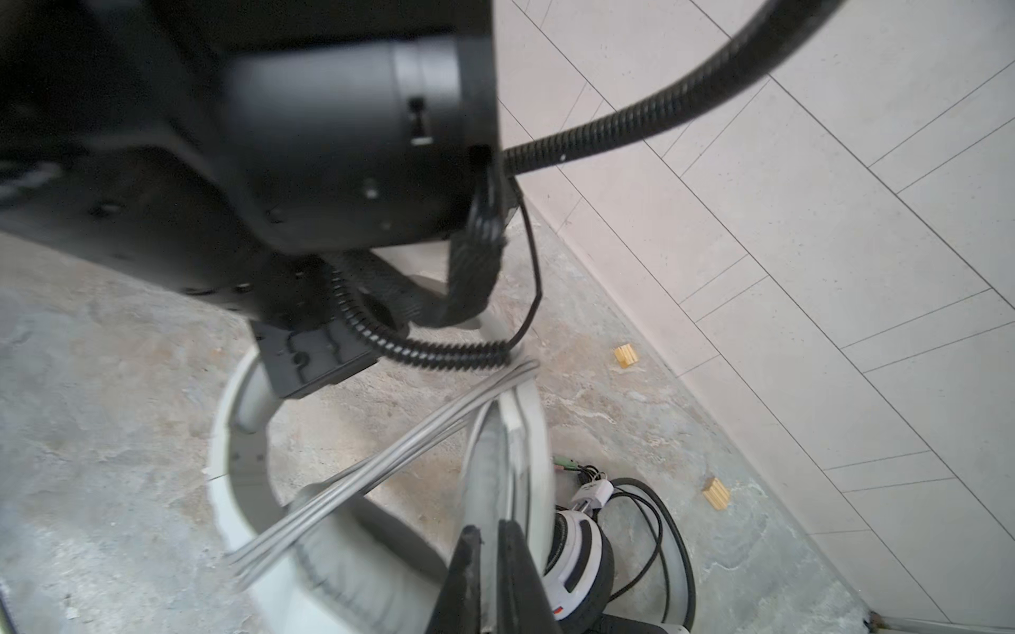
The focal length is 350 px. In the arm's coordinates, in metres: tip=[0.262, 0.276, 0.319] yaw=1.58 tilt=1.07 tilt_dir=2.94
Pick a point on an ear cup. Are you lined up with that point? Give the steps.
Ear cup: at (600, 597)
Spot straight below the gripper: (368, 572)
Offset right in the image ~ 0.190 m
Offset up in the image ~ -0.021 m
Image right, in the arm's axes = (cos(yaw), sin(yaw)) = (cos(1.58), sin(1.58)) = (-0.009, 1.000)
Image up, in the arm's axes = (-sin(yaw), cos(yaw)) = (-1.000, -0.009)
Move = offset right * image right + offset up * image up = 0.190 * (-0.009, 1.000) + (-0.021) * (-1.000, -0.009) = (0.019, 0.190) m
Goal = tip + move = (0.262, 0.276) + (0.019, 0.190) = (0.281, 0.466) m
Length of the move = sqrt(0.019**2 + 0.190**2) = 0.191 m
Lined up (within 0.02 m)? 0.191 >= 0.02, so no
